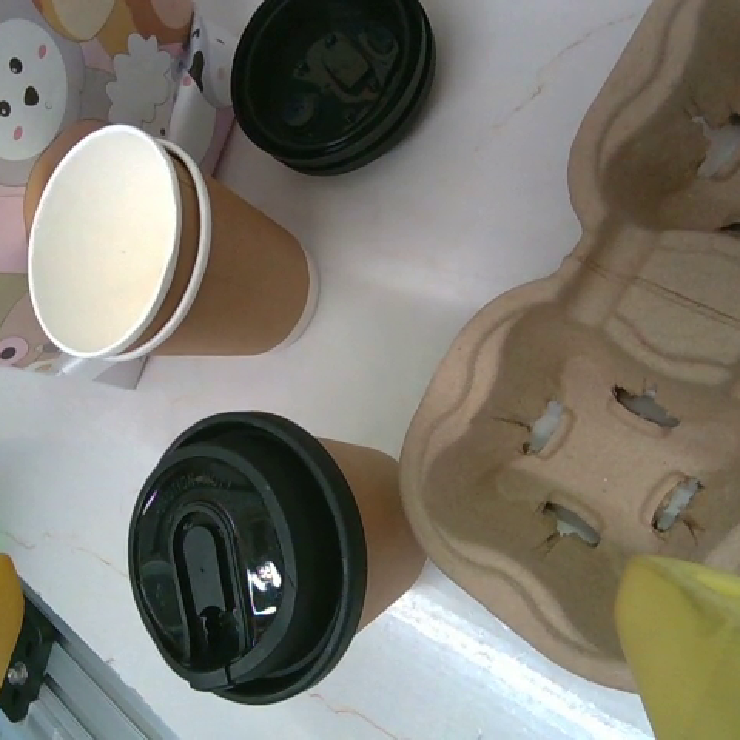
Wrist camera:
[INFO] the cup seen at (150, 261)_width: 11 cm
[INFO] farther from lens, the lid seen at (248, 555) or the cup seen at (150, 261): the cup
